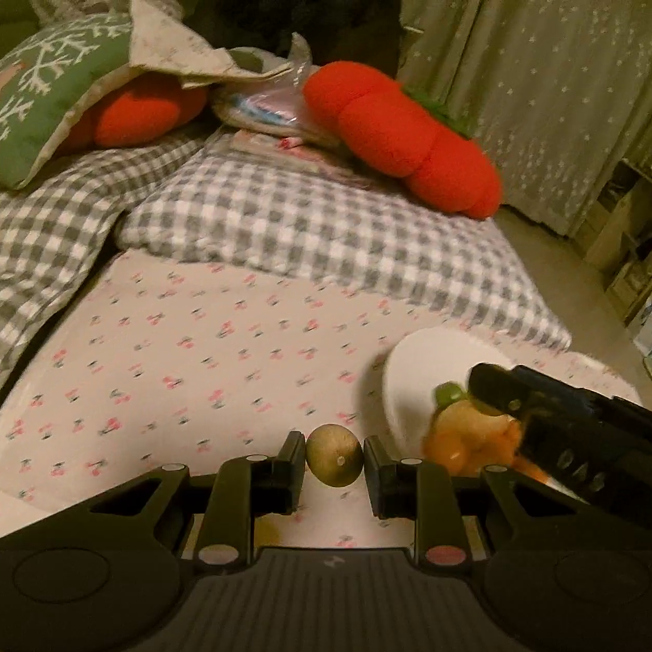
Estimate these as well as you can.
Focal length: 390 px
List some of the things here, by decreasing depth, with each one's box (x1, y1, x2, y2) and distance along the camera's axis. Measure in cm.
- clear plastic bag: [211, 33, 339, 147], 51.7 cm
- red plush pillow: [303, 61, 502, 218], 42.5 cm
- red plush pillow: [57, 72, 207, 155], 41.1 cm
- gray checkered cushion: [118, 149, 571, 348], 38.8 cm
- white plate: [383, 327, 514, 457], 34.2 cm
- green fruit: [434, 381, 466, 411], 32.5 cm
- orange fruit: [432, 399, 512, 446], 28.6 cm
- orange fruit: [423, 431, 469, 476], 25.9 cm
- green fruit: [306, 424, 363, 487], 13.6 cm

